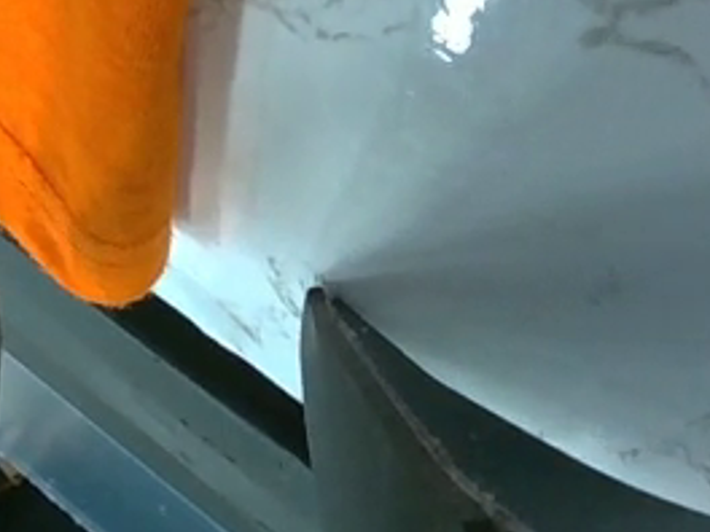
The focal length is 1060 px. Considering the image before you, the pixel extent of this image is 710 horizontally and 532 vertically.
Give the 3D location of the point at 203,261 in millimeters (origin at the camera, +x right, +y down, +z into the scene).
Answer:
(-25, -1, 172)

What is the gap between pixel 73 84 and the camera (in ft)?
0.403

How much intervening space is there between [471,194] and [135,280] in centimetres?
6.4

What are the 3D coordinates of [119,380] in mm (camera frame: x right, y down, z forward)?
(-62, 30, 274)

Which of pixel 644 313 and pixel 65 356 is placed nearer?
pixel 644 313

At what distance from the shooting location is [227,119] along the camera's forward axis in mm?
127

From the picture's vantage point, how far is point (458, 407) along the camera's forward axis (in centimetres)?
10.6

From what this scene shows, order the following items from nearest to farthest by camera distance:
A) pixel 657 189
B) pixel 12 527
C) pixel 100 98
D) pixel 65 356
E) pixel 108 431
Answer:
pixel 657 189, pixel 100 98, pixel 65 356, pixel 108 431, pixel 12 527

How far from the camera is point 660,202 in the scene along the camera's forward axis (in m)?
0.091

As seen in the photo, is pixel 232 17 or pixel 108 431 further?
pixel 108 431

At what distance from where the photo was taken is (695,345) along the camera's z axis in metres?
0.105

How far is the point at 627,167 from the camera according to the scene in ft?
0.296

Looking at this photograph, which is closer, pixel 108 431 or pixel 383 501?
pixel 383 501

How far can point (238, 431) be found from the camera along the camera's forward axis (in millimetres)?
241

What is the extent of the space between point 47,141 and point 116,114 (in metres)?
0.018

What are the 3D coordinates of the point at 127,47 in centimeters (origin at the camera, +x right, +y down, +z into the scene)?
(-2.5, -2.4, 11.3)

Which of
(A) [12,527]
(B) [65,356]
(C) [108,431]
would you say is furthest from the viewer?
(A) [12,527]

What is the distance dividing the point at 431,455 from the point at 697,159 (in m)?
0.032

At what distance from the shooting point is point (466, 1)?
85 mm

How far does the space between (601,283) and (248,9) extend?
43mm

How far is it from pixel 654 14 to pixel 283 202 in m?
0.068

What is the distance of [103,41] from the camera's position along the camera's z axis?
0.113m

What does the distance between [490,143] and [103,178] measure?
57 mm
